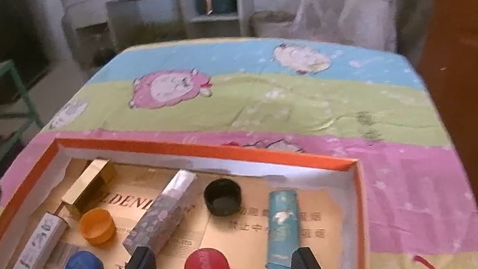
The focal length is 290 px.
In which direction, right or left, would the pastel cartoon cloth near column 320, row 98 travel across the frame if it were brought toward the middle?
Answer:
left
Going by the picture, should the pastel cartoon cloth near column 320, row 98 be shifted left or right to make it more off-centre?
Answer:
right
